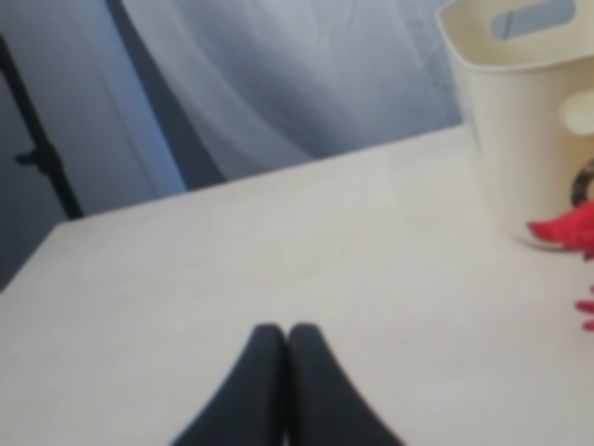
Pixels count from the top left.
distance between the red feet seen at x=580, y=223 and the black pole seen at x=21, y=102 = 713 millimetres
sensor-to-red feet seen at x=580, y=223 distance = 331 millimetres
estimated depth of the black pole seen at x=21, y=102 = 789 millimetres
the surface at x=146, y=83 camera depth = 989 millimetres
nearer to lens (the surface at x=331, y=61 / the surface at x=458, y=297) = The surface at x=458, y=297
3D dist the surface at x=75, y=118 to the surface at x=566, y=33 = 821 millimetres
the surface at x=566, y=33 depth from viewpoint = 578 millimetres
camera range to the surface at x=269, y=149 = 984 millimetres
